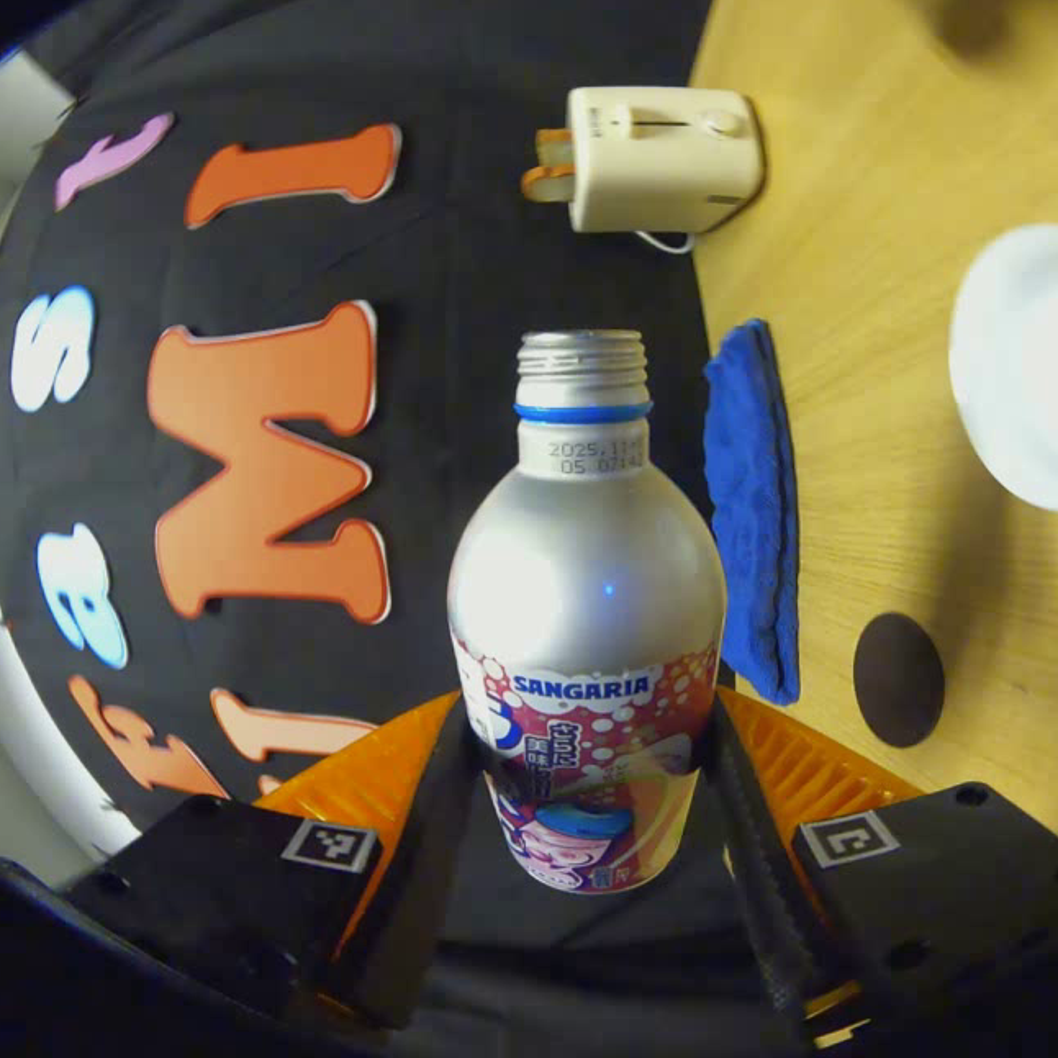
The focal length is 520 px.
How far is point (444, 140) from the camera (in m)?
0.45
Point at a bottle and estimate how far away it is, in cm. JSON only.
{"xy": [587, 564], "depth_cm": 9.0}
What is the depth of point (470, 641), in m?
0.10
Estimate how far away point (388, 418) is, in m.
0.48
